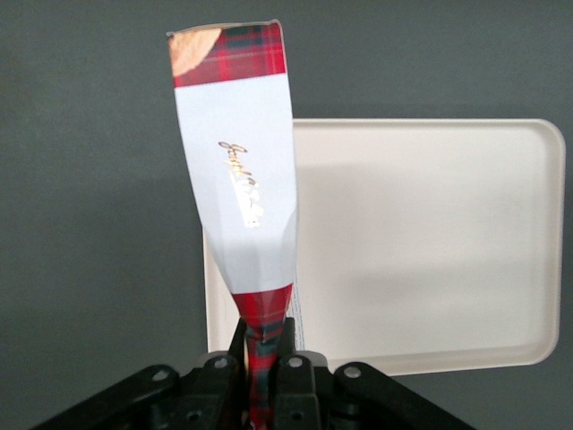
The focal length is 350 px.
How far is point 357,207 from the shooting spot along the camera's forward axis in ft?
1.244

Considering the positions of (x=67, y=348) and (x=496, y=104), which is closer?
(x=67, y=348)

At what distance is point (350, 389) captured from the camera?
3.99 inches

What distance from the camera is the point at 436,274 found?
1.294ft

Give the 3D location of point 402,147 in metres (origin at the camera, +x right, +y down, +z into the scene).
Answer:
(0.124, -0.079, 0.379)

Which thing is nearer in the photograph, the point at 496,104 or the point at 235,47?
the point at 235,47

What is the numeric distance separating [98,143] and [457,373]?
18.43 inches

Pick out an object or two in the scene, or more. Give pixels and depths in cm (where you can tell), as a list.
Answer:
- tray [430,242]: 39.1 cm
- white label band [241,193]

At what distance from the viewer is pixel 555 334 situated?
412 millimetres

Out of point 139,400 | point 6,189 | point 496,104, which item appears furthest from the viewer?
point 496,104

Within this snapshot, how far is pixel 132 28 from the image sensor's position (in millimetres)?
339

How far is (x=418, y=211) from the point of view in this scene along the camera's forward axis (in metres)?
0.387

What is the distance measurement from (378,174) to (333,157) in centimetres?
5.3

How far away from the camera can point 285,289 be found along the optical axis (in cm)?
12.4

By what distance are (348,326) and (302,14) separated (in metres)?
0.337

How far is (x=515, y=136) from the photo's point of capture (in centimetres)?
39.0

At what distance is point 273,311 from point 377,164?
0.948 ft

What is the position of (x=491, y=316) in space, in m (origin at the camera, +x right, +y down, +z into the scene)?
(0.238, 0.114, 0.405)
